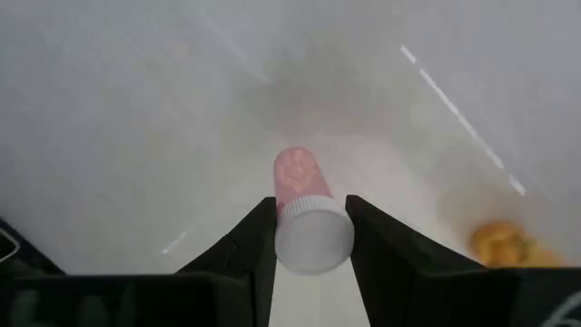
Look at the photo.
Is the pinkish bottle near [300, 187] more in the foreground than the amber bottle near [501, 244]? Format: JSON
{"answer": true}
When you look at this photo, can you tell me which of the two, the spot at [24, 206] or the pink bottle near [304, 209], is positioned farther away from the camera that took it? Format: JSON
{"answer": "spot at [24, 206]"}
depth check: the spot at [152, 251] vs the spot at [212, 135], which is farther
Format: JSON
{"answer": "spot at [152, 251]"}
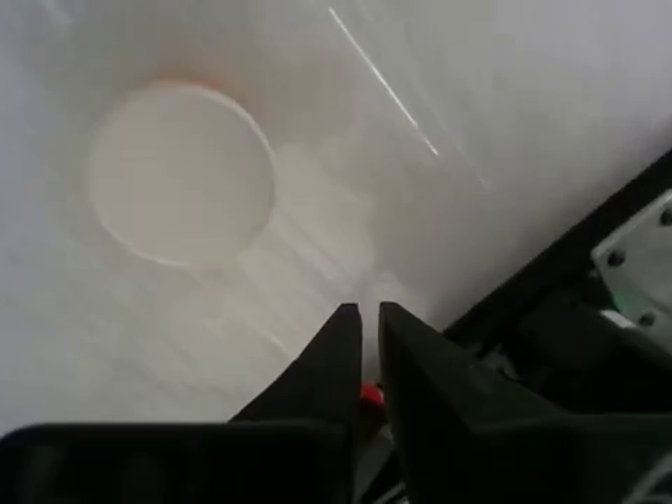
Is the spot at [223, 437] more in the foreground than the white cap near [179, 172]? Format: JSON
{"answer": true}
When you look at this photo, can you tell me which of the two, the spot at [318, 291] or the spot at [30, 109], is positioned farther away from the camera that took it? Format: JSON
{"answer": "spot at [318, 291]"}
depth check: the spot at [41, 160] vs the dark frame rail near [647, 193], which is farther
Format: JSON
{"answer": "dark frame rail near [647, 193]"}
